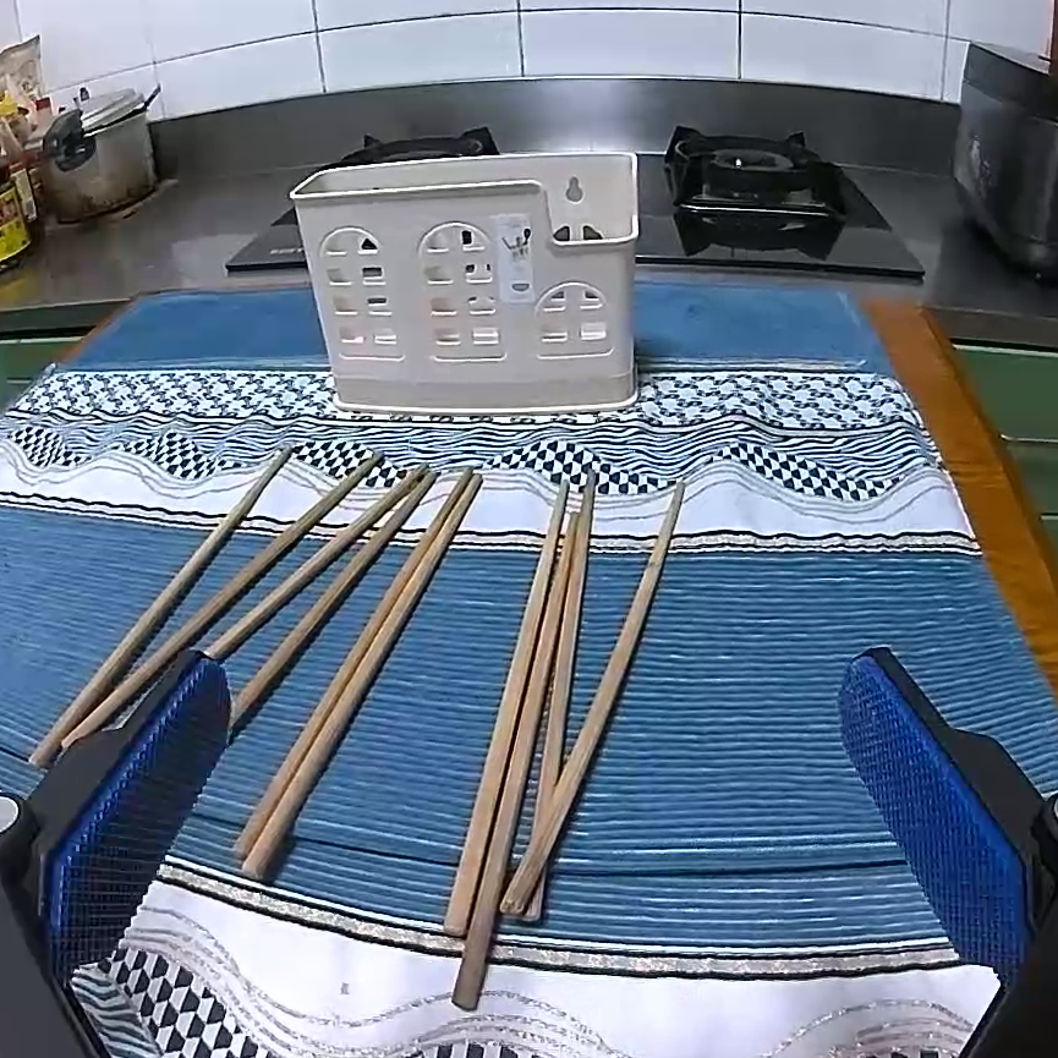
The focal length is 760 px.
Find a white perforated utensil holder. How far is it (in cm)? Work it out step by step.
Position in the image: (465, 284)
Endpoints: (314, 290), (631, 279)
Size in the image = √((631 − 314)² + (290 − 279)²) = 317 px
True size ≈ 18.5 cm
Distance from the camera = focal length × true size ÷ size in the image = 760 × 18.5 ÷ 317 = 44.4 cm
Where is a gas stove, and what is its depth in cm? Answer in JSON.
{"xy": [716, 201], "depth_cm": 82.4}
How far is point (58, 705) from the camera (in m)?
0.28
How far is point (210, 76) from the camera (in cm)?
110.3
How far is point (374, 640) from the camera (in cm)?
31.1
